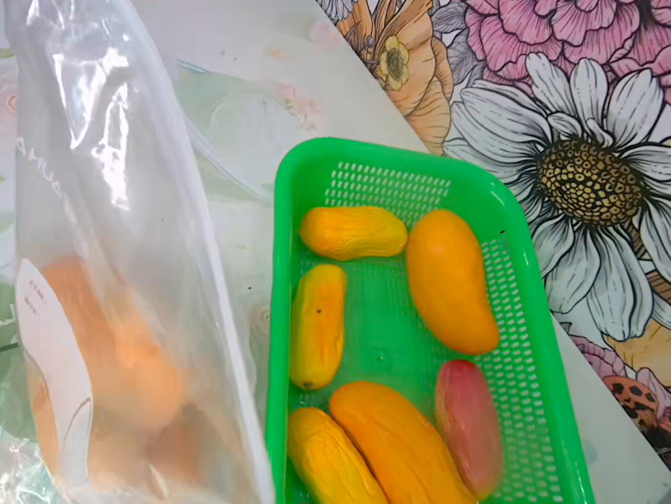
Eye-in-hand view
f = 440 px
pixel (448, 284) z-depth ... 47 cm
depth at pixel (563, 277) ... 56 cm
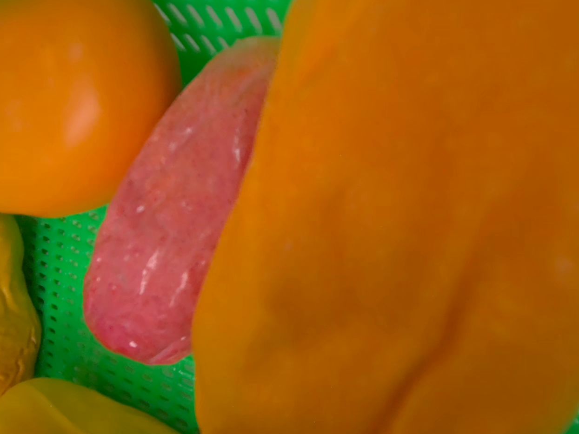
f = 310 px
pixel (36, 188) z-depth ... 12 cm
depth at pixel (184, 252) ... 10 cm
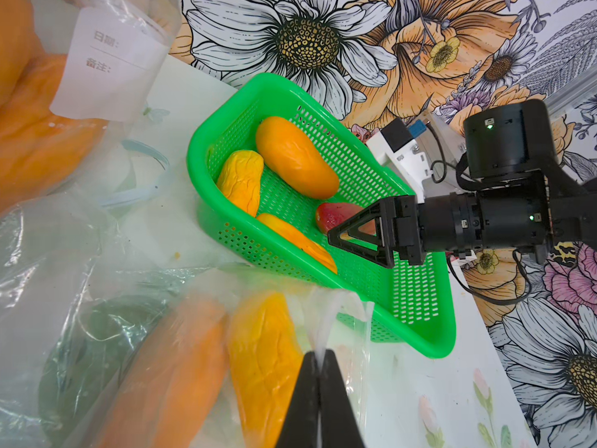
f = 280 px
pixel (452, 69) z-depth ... 51 cm
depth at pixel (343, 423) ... 7 cm
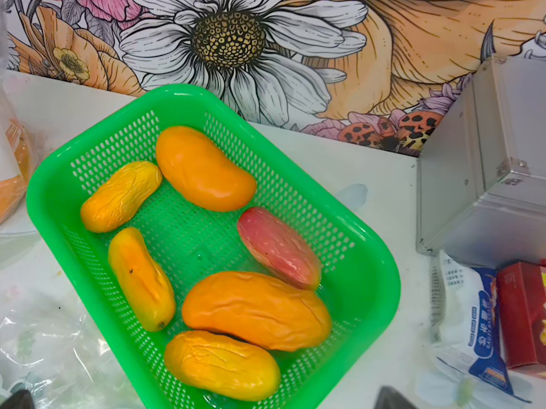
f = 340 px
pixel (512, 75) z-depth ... 42 cm
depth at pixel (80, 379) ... 35 cm
